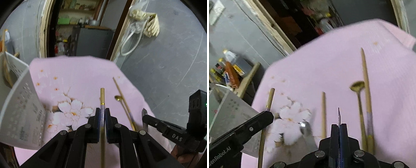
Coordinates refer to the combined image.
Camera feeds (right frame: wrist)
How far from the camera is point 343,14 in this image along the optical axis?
90.3 centimetres

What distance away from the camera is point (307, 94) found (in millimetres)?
281

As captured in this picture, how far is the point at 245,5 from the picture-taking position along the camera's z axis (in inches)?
22.60

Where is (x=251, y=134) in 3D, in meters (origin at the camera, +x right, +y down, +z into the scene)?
(-0.078, 0.059, 0.138)

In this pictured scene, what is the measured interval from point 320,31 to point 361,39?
131.3 centimetres

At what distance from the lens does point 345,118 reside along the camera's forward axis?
0.19 m

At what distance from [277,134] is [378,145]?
205mm

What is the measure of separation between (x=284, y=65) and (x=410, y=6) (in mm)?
724

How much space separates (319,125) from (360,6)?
99.2 cm

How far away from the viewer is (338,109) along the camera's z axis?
0.19 m

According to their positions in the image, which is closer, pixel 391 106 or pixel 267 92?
pixel 391 106

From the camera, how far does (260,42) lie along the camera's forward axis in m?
0.74

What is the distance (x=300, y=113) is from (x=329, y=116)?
6.8 centimetres

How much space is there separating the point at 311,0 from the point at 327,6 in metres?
0.26

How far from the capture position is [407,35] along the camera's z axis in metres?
0.33

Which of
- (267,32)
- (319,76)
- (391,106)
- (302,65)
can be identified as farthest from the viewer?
(267,32)

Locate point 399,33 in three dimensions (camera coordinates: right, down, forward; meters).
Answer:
(0.276, -0.177, 0.336)

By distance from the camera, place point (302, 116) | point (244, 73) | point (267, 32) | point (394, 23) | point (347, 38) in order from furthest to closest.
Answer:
point (394, 23) > point (244, 73) > point (267, 32) > point (347, 38) > point (302, 116)

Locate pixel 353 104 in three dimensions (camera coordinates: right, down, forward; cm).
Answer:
(6.4, 3.2, 19.7)

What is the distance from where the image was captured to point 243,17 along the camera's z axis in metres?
0.62

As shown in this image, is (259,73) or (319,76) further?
(259,73)

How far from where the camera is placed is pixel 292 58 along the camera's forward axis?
429mm

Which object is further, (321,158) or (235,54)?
(235,54)
